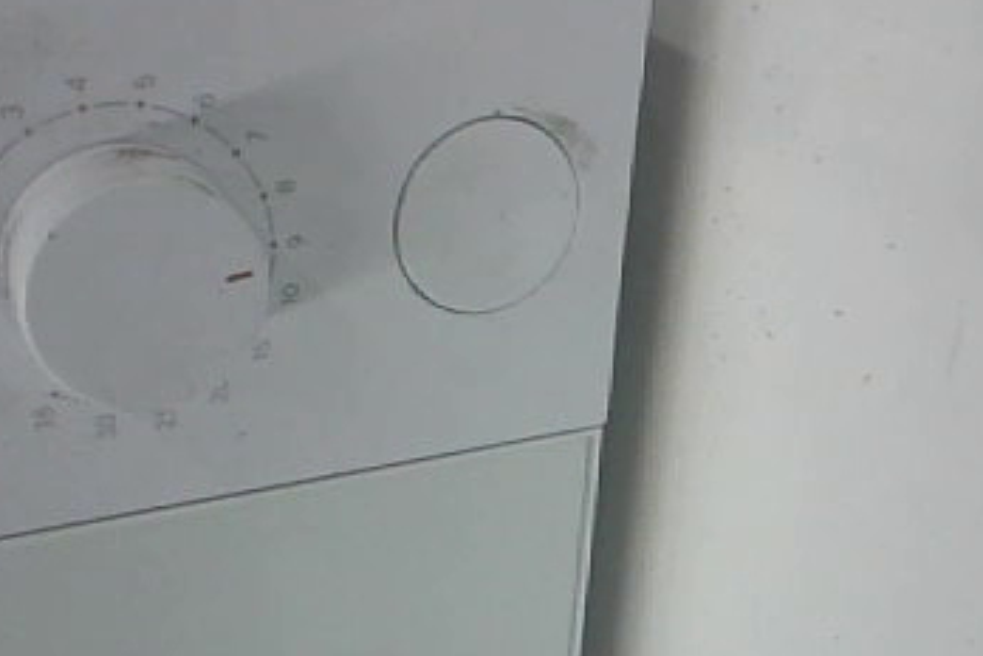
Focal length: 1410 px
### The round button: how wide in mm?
34

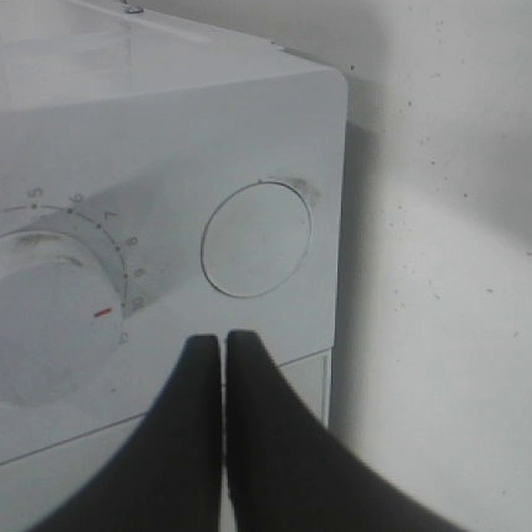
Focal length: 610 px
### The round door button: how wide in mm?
35

